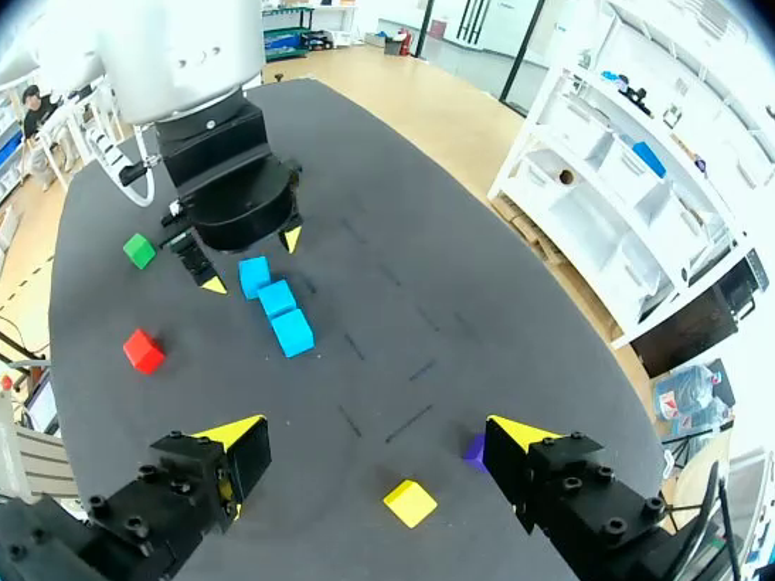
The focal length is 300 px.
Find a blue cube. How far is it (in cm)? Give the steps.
Position in the image: (291, 326)
Endpoints: (285, 313), (302, 352)
Size in the image = sqrt((302 - 285)^2 + (352 - 313)^2) = 43 px
Real size: about 3.9 cm
Distance = focal length * real size / size in the image = 300 * 3.9 / 43 = 27.2 cm
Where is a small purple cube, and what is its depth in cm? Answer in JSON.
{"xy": [473, 457], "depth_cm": 24.2}
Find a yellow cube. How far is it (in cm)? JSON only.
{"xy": [408, 502], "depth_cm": 20.5}
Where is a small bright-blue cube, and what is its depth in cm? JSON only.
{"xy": [275, 298], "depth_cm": 27.1}
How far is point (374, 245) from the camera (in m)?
0.353
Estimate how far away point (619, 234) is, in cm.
133.4
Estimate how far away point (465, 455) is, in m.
0.257
